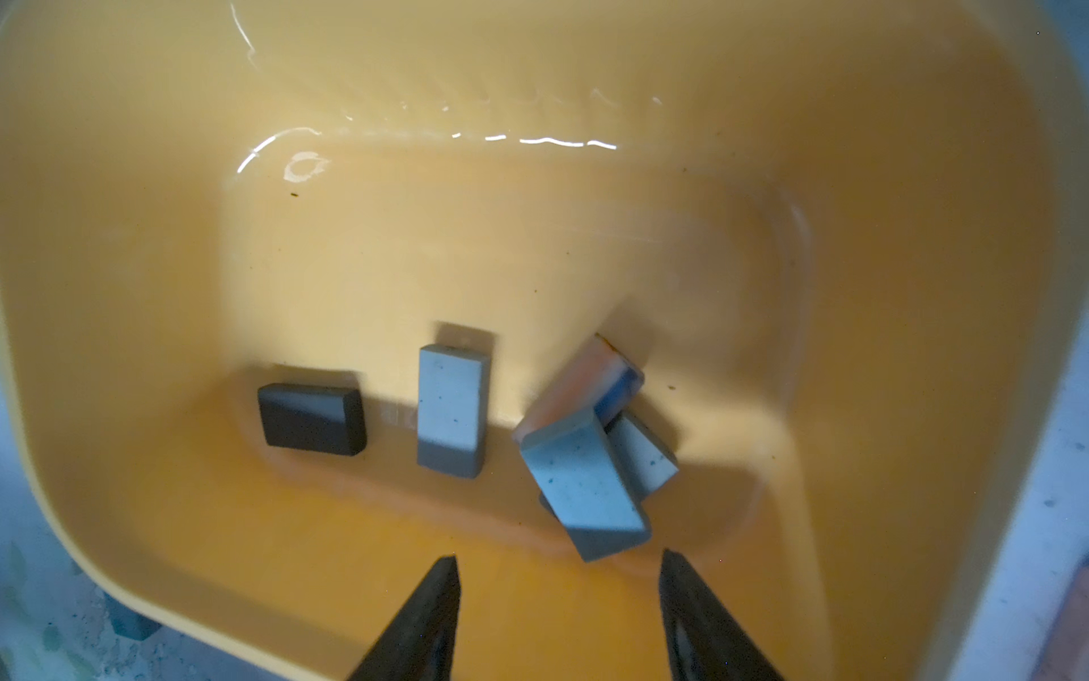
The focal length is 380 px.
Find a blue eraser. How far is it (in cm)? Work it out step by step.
Pixel: (451, 421)
Endpoints: (448, 474), (455, 348)
Apparent size = √((455 − 448)² + (474 − 348)²) = 126 px
Physical size ≈ 4.5 cm
Distance from the camera = focal length × physical size ÷ apparent size = 380 × 4.5 ÷ 126 = 13.6 cm
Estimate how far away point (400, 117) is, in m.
0.131
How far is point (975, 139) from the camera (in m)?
0.062
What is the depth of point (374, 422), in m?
0.160
